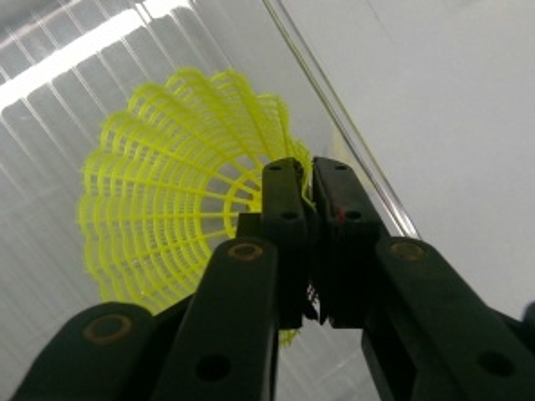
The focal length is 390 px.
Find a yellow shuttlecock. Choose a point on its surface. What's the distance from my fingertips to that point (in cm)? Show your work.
Where the fingertips would meet: at (301, 200), depth ≈ 10.8 cm
Yellow shuttlecock: at (194, 139), depth ≈ 15.3 cm
Ahead = object depth - fingertip depth = 15.3 - 10.8 = 4.5 cm
Right of the fingertips ≈ -4.0 cm
Down from the fingertips ≈ -2.5 cm
Straight-line distance = √(ahead² + right² + down²) = √(4.5² + (-4.0)² + (-2.5)²) = 6.5 cm
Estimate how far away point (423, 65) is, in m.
0.17
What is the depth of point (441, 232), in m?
0.18
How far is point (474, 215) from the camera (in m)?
0.18
